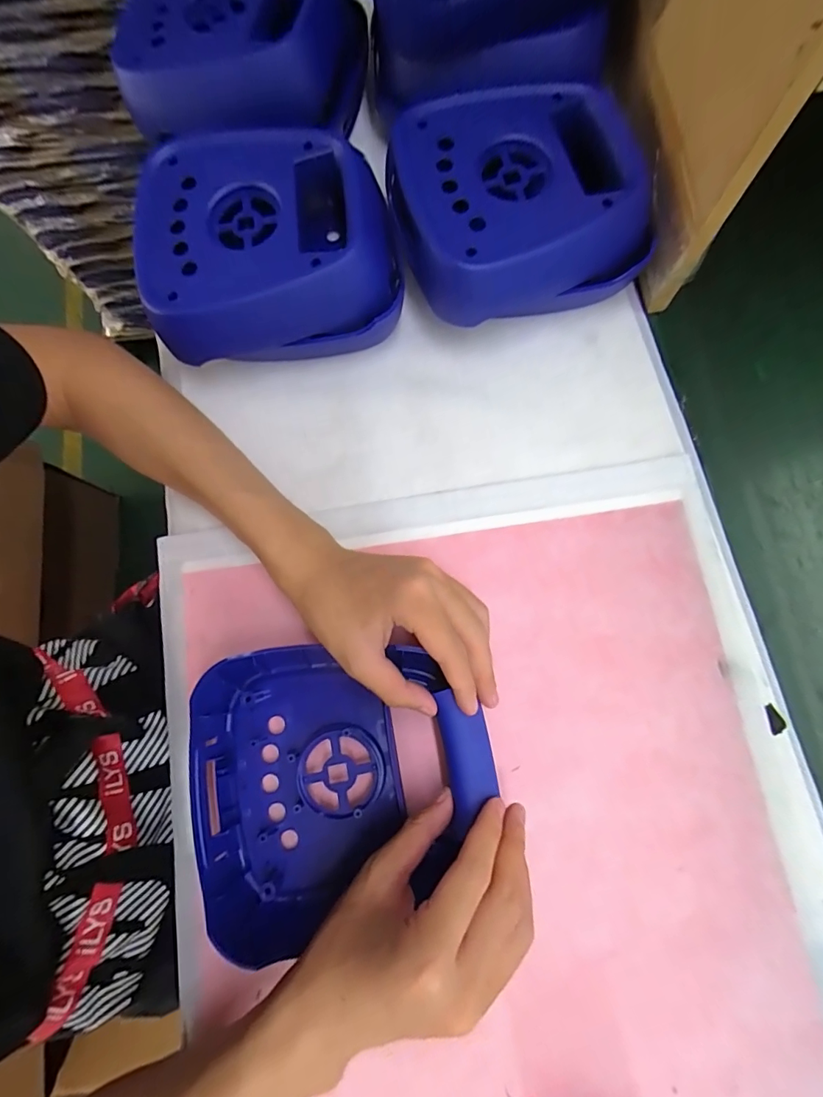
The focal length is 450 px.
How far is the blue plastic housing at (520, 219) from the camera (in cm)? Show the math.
Edge pixels: (388, 201), (652, 201)
Actual size ≈ 20.2 cm
Size in pixels = 652 − 388 = 264 px
Depth = focal length × actual size / size in pixels = 450 × 20.2 / 264 = 34.4 cm
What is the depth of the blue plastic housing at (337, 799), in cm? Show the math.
Edge pixels: (296, 645), (294, 958)
Actual size ≈ 19.4 cm
Size in pixels = √((296 − 294)² + (958 − 645)²) = 313 px
Depth = focal length × actual size / size in pixels = 450 × 19.4 / 313 = 27.9 cm
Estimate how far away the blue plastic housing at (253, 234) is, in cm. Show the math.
Edge pixels: (134, 251), (395, 251)
Actual size ≈ 19.6 cm
Size in pixels = 395 − 134 = 261 px
Depth = focal length × actual size / size in pixels = 450 × 19.6 / 261 = 33.8 cm
